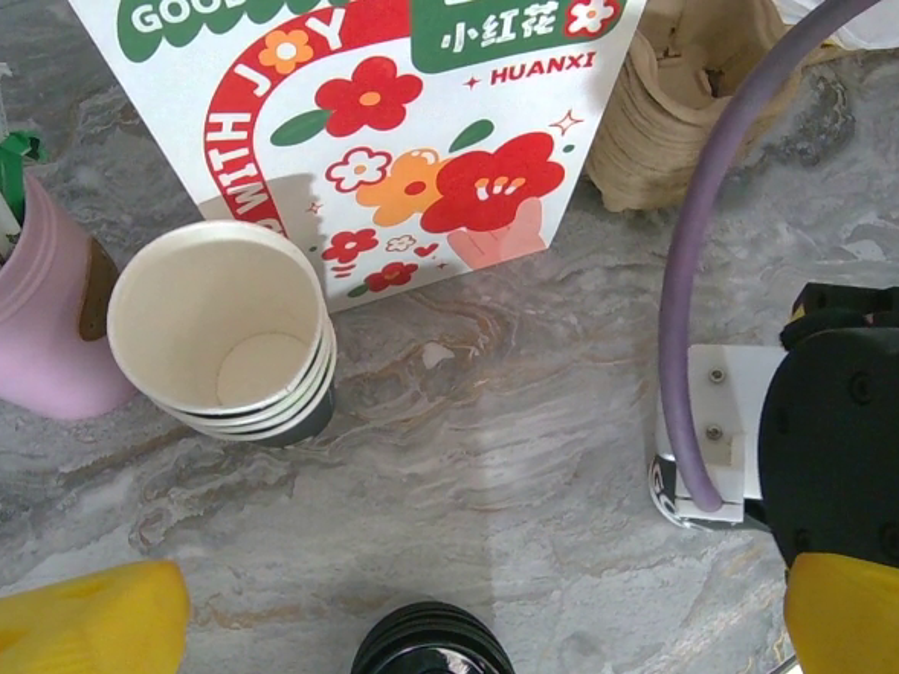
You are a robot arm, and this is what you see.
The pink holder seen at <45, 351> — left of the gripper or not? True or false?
True.
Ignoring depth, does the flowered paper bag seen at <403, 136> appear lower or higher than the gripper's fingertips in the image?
Higher.
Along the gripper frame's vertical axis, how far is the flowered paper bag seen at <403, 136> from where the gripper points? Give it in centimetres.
4.8 up
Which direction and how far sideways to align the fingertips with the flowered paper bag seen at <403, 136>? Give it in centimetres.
3.8 left
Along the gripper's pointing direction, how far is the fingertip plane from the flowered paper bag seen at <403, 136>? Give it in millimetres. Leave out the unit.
235
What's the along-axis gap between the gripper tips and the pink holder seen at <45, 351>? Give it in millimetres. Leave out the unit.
204
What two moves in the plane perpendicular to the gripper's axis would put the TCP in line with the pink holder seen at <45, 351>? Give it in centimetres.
22.2 left, 5.1 down
